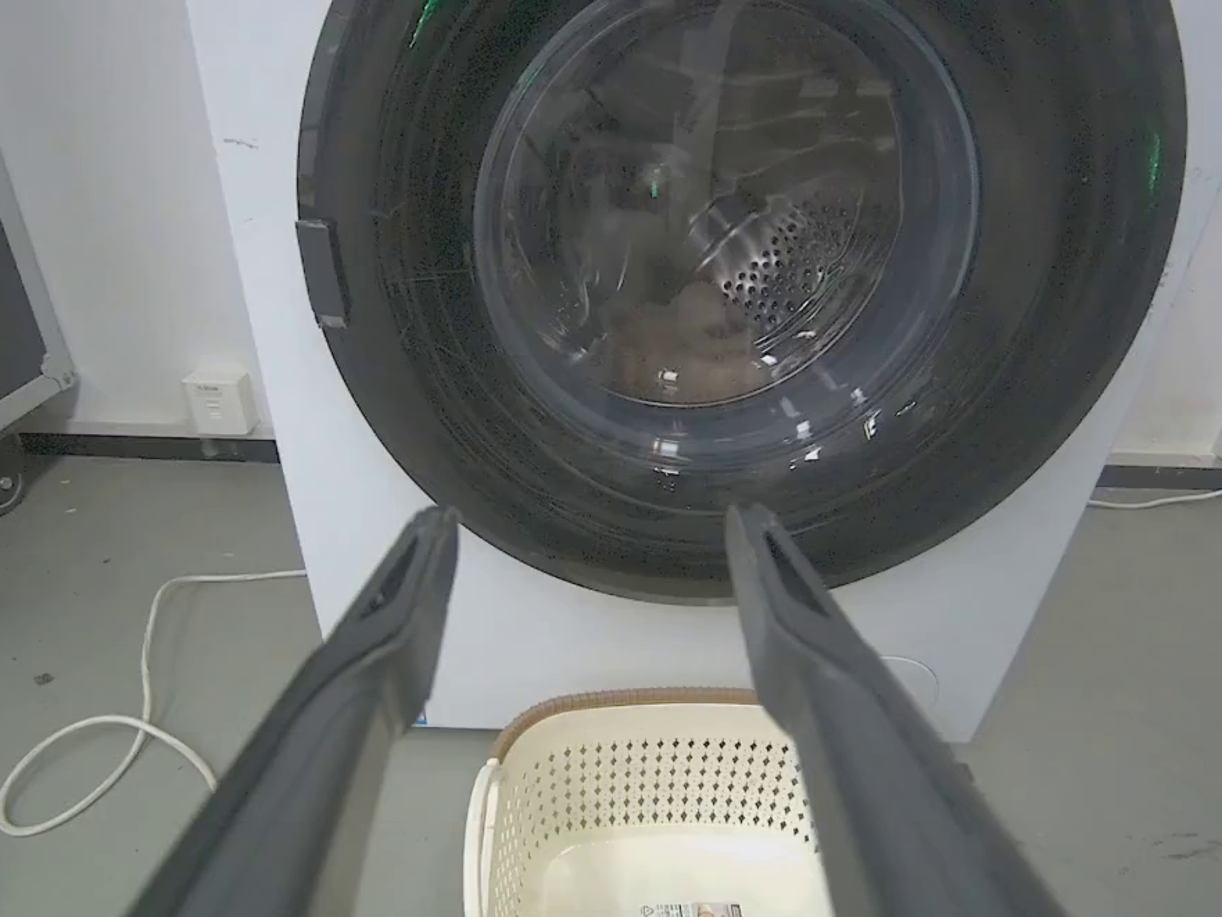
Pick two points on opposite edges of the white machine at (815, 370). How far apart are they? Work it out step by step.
True size ≈ 60.0 cm
Edges: (262, 370), (1143, 370)
Size in the image = 1143 - 262 = 881 px
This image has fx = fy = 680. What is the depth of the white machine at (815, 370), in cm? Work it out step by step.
Depth = focal length × true size / size in the image = 680 × 60.0 / 881 = 46.3 cm
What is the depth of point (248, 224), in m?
0.413
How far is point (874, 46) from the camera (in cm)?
37.1
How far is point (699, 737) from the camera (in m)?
0.558
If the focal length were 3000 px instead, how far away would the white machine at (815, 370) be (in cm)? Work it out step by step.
Depth = focal length × true size / size in the image = 3000 × 60.0 / 881 = 204.3 cm
